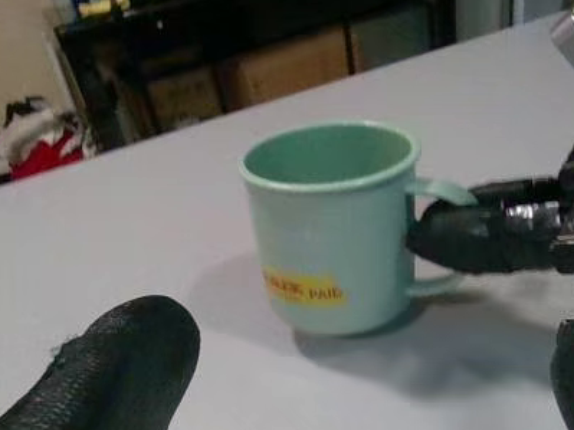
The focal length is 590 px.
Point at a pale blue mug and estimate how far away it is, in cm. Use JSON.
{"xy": [333, 186], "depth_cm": 25.0}
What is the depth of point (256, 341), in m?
0.306
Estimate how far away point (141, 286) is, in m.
0.367
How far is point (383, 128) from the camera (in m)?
0.302
